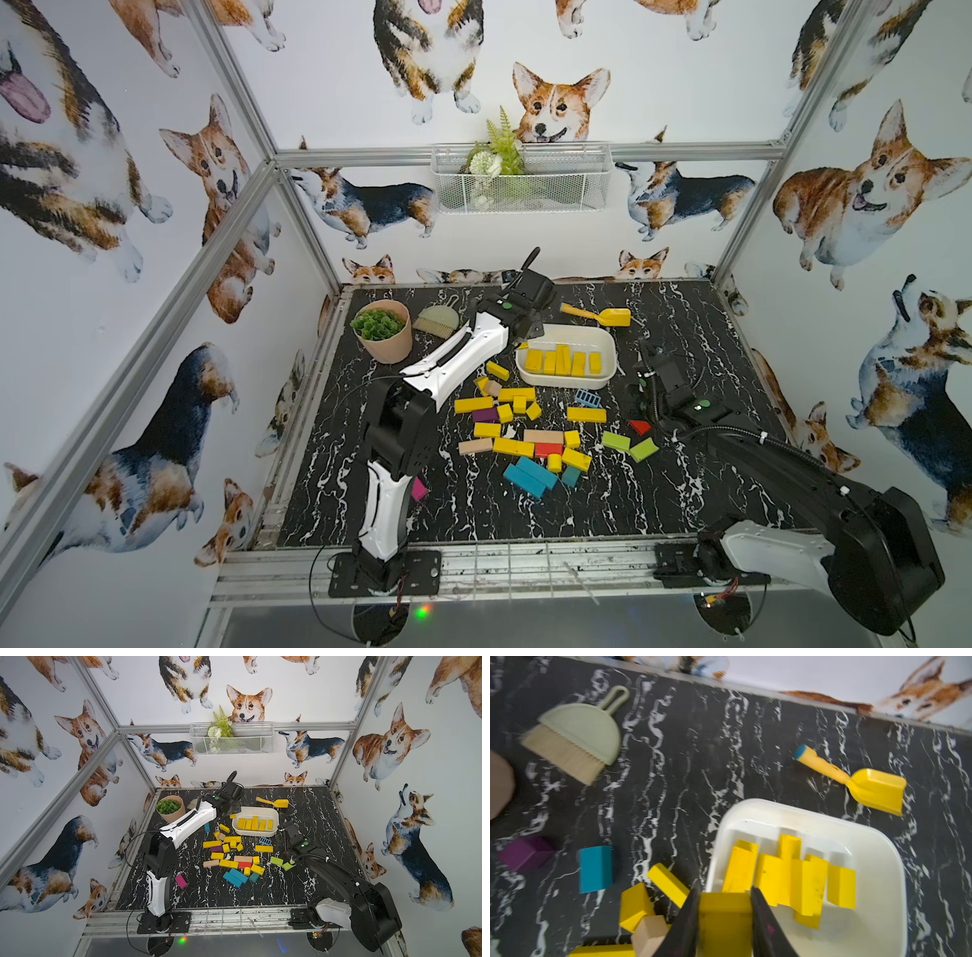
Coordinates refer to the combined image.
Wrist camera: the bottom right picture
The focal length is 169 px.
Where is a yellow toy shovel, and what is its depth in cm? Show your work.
Pixel: (868, 788)
Edge pixels: (808, 766), (902, 798)
Size in the image = √((902 − 808)² + (798 − 766)²) = 99 px
Physical size ≈ 17.0 cm
Depth = focal length × physical size ÷ size in the image = 169 × 17.0 ÷ 99 = 29.0 cm
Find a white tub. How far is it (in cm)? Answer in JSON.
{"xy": [881, 854], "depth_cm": 22.1}
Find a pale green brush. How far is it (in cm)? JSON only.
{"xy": [576, 734], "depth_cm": 25.5}
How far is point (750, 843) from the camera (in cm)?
24.4
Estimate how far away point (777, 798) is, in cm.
28.2
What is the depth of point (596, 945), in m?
0.21
